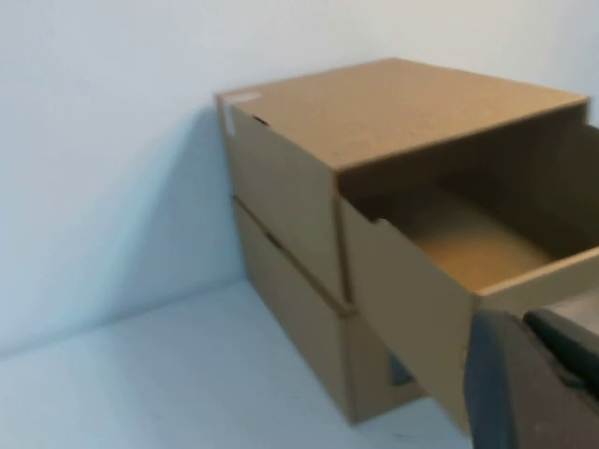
Which is closer: the point at (352, 411), the point at (241, 317)? point at (352, 411)
how much farther is the point at (338, 45) compared to the point at (479, 339)
(Unit: millimetres) 641
Would the point at (32, 52) be farther from the viewpoint than the point at (339, 65)? Return a boolean. False
What's the camera depth reading for the cardboard shoe box at pixel (402, 104)? (Unit: millimetres) 578
Estimate the camera's range to the point at (503, 178). (Unit: millimetres) 622
Calculate the distance from the point at (241, 317) to the cardboard shoe box at pixel (402, 104). (Unit: millimetres) 347
Q: distance between the point at (479, 339) and the point at (339, 65)? (Unit: millimetres) 698
